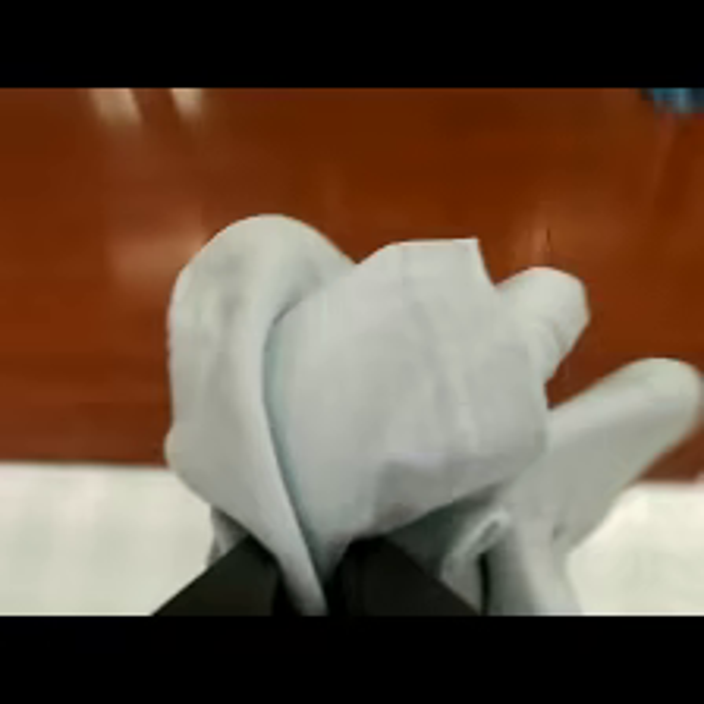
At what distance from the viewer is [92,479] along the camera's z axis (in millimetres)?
726

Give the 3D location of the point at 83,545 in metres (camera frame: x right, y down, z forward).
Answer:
(-0.212, 0.147, 0.688)

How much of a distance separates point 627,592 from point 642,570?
26mm

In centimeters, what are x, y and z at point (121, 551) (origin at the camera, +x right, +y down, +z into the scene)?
(-17.5, 15.2, 68.1)

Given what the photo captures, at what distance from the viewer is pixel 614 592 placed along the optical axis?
2.031 ft

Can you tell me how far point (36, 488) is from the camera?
72.4 cm

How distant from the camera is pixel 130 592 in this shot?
658 mm

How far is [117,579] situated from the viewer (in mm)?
666

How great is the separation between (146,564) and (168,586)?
0.032 metres

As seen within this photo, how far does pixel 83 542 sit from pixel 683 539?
54.6 centimetres

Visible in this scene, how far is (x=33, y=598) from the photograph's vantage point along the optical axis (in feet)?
2.180

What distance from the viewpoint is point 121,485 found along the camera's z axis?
2.355ft

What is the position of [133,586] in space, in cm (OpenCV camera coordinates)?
(-15.8, 17.9, 66.1)

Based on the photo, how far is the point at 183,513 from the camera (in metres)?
0.695

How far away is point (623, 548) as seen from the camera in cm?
64.0
